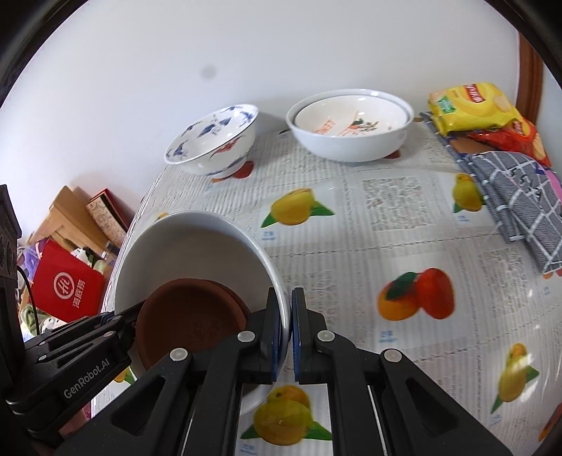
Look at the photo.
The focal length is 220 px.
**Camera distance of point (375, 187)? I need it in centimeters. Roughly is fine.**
25 centimeters

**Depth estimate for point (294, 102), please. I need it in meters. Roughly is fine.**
0.37 meters

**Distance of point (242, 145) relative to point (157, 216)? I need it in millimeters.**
208 millimeters

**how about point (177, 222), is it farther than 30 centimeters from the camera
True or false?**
false

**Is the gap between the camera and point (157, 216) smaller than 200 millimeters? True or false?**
false

